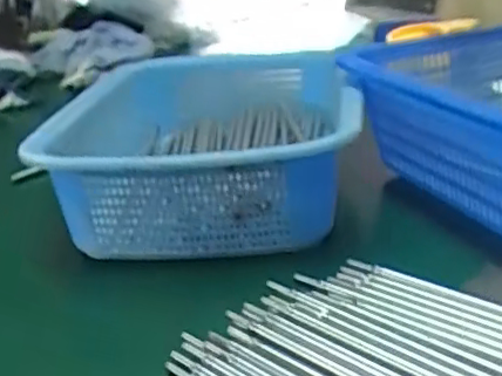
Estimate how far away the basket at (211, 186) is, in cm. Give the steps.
Endpoints: (18, 145), (356, 137)
Physical span ≈ 29.7 cm
Span in pixels = sqrt((356 - 18)^2 + (145 - 137)^2) = 338 px
Focal length ≈ 710 px
Depth = focal length * physical span / span in pixels = 710 * 29.7 / 338 = 62.4 cm
